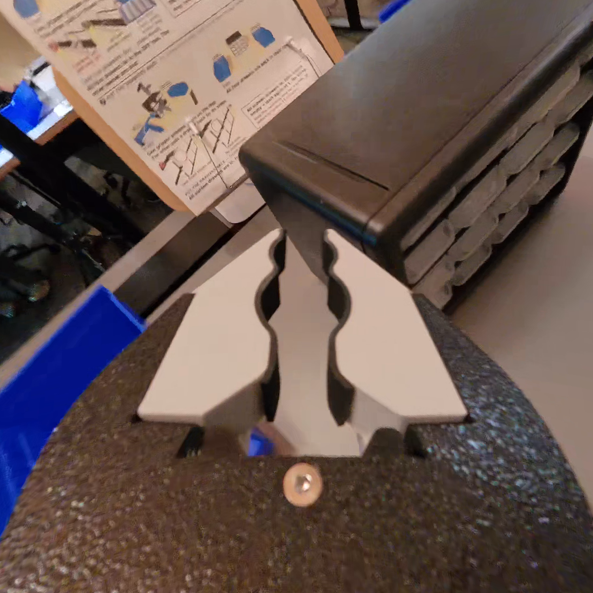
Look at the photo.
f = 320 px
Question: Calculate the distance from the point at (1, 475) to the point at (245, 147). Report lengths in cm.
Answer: 43.0

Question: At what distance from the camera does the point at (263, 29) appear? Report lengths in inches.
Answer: 15.3

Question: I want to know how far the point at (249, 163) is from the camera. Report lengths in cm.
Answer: 24.5

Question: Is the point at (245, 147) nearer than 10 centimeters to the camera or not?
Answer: no

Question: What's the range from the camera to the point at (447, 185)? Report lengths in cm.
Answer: 17.0

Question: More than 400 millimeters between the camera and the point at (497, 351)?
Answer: no

